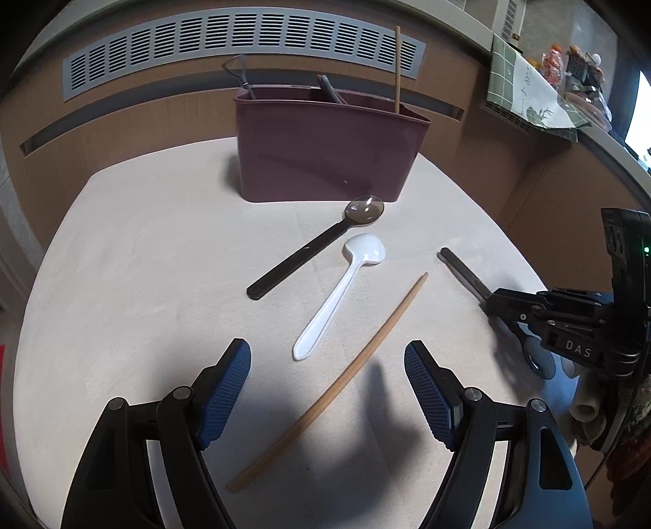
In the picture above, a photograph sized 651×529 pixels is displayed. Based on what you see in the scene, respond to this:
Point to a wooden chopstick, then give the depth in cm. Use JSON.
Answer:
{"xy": [345, 374], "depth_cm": 14.1}

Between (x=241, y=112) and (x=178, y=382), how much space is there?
7.83 inches

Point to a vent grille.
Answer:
(244, 45)

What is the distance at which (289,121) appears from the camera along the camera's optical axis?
0.175 m

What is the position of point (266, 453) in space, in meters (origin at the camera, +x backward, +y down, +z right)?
(-0.104, 0.093, -0.031)

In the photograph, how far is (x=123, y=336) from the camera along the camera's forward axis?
12.5 centimetres

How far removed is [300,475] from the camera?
9.9 cm

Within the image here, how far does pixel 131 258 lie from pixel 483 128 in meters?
0.696

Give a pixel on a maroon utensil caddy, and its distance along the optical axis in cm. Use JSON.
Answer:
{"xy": [325, 158], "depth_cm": 21.3}

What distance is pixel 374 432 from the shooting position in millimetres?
120

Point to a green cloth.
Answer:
(525, 93)

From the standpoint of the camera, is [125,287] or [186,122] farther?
[186,122]

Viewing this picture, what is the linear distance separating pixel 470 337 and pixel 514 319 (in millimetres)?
41

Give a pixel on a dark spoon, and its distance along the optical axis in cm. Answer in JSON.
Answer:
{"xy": [309, 252], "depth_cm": 19.8}

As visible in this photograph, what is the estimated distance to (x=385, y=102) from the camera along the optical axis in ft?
0.783

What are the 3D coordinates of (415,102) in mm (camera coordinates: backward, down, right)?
(-371, -329, 169)

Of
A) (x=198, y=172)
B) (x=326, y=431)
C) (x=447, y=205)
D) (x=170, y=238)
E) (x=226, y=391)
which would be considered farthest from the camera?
(x=447, y=205)

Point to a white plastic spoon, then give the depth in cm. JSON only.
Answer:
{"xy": [338, 295], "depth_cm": 17.7}

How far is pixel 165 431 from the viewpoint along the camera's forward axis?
0.168 ft

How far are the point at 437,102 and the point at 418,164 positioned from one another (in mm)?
169

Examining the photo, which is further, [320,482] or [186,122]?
[186,122]

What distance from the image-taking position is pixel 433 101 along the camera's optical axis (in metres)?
0.374

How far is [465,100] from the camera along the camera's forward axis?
1.222ft
